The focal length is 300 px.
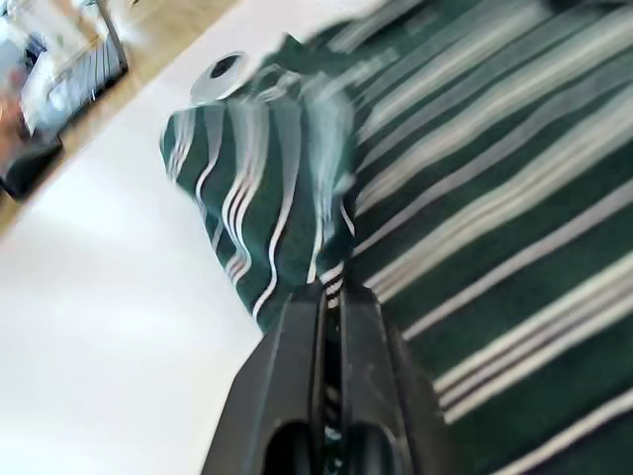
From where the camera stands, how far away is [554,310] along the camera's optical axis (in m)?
0.09

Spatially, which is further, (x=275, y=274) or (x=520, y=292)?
(x=275, y=274)

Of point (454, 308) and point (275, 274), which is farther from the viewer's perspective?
point (275, 274)

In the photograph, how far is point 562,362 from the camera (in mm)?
62

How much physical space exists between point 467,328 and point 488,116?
0.07 metres

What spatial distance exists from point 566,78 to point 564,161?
0.117 ft

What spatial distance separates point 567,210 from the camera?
0.325ft

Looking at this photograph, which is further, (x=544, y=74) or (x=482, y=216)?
(x=544, y=74)

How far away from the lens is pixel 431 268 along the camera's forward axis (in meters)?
0.09

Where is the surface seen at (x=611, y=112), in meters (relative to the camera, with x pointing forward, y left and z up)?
(0.102, -0.100, 0.051)

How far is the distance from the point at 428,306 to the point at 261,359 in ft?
0.15

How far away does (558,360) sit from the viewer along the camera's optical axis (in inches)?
2.45

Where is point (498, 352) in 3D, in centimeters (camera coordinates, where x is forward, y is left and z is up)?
(6.7, -3.9, -2.1)

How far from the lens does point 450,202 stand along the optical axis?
3.65 inches

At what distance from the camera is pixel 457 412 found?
6.6 cm

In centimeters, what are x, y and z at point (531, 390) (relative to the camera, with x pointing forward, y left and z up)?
(6.2, -4.3, -2.7)

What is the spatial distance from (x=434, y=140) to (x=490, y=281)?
56 millimetres

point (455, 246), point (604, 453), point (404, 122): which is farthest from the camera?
point (404, 122)

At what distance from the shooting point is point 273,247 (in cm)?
10.4

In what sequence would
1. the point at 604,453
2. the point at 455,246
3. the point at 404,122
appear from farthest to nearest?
the point at 404,122
the point at 455,246
the point at 604,453

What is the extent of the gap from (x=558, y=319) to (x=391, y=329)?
0.198ft

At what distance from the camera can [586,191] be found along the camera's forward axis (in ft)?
0.32

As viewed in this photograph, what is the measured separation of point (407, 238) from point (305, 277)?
3.5 cm
